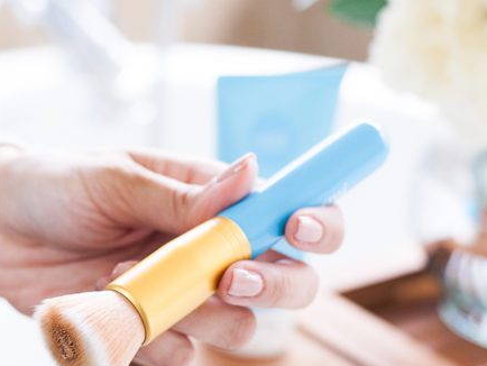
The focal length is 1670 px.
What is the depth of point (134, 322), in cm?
57.8
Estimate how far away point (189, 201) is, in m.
0.649
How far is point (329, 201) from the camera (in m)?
0.636
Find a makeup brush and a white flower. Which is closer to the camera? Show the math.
Makeup brush: at (194, 264), depth ≈ 60.1 cm
White flower: at (479, 34), depth ≈ 78.8 cm
Comparison: 60.1 < 78.8
Closer: makeup brush
